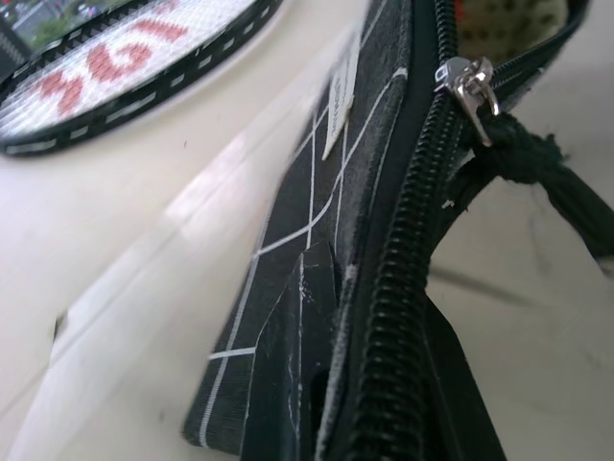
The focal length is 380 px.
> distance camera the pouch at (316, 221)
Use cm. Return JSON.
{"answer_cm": 11.5}
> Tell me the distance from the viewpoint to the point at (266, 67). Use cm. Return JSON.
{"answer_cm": 25.9}
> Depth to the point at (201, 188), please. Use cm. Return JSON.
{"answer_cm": 20.2}
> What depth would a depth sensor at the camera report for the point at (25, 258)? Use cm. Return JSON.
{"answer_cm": 21.1}
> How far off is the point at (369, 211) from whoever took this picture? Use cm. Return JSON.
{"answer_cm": 6.3}
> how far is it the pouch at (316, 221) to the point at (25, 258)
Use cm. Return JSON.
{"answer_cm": 18.9}
